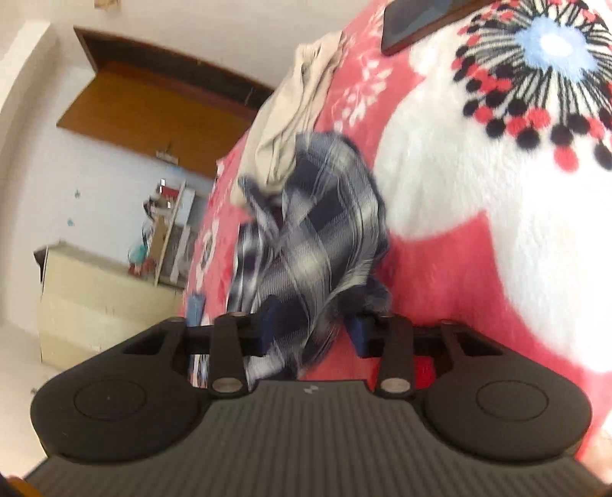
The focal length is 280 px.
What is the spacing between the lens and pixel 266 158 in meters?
0.272

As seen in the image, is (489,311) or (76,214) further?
(76,214)

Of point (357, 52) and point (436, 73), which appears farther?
point (357, 52)

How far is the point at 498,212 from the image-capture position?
0.088m

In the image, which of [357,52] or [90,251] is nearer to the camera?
[357,52]

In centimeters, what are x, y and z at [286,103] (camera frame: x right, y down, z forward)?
(-2.6, -13.8, 26.9)

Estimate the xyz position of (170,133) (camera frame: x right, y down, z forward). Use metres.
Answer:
(-1.122, -0.840, 1.967)

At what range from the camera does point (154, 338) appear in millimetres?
76

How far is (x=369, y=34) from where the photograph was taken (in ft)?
0.820

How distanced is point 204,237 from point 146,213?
1.650 metres

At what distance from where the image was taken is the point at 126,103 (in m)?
1.808

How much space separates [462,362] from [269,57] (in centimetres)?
184.7

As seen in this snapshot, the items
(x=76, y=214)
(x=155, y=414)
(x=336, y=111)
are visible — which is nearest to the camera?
(x=155, y=414)

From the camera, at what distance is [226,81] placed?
7.681 ft

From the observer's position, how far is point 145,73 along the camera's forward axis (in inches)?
77.10

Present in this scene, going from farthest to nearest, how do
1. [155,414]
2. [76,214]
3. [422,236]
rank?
[76,214] > [422,236] > [155,414]

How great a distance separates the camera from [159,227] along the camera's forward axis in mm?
1997

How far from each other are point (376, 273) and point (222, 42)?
1866 mm

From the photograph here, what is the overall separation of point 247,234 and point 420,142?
1.069 feet

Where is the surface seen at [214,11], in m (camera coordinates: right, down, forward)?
(-0.529, -1.230, 1.112)

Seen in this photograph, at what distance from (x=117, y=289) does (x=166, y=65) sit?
202.0 centimetres

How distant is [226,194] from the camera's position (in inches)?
31.33

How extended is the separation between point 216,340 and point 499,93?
150mm
